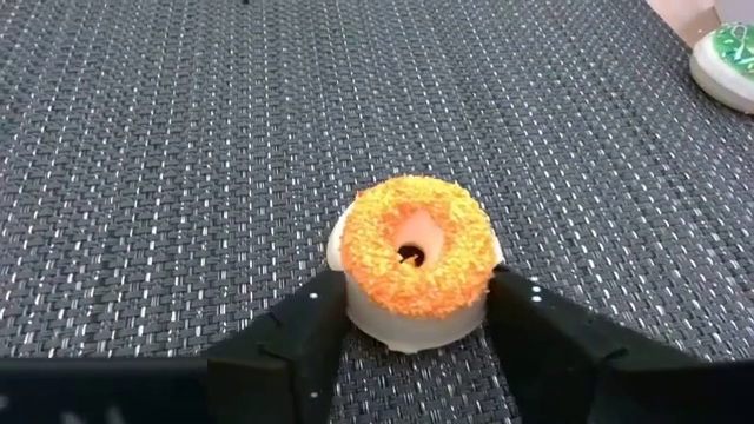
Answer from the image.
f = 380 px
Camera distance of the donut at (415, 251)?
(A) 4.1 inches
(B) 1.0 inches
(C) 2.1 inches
(A)
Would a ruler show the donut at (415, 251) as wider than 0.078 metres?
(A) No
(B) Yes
(A)
